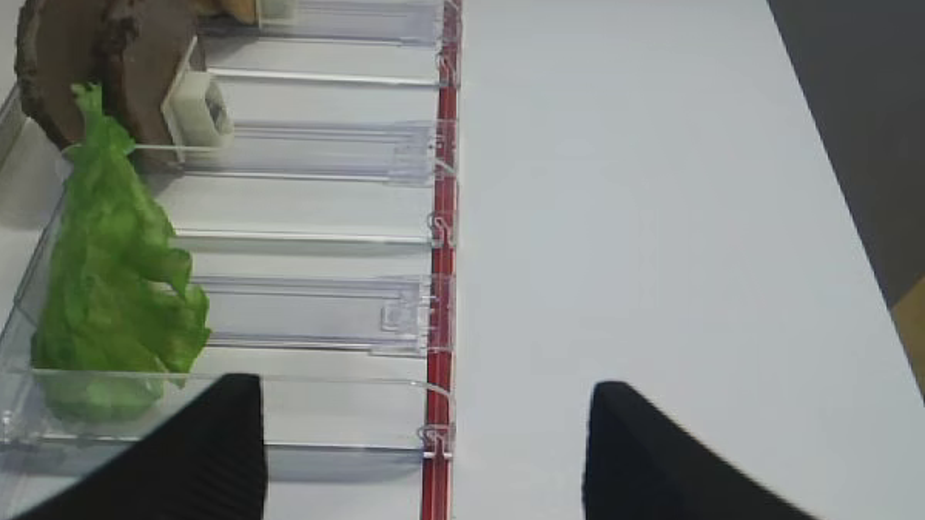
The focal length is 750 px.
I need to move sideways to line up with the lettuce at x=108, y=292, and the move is 11.8cm left.
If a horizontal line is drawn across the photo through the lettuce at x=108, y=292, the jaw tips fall below it.
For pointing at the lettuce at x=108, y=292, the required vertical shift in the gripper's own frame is down.
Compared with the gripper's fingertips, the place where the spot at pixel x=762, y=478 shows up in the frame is lower.
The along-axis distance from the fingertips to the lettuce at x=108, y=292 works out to 14.8cm.
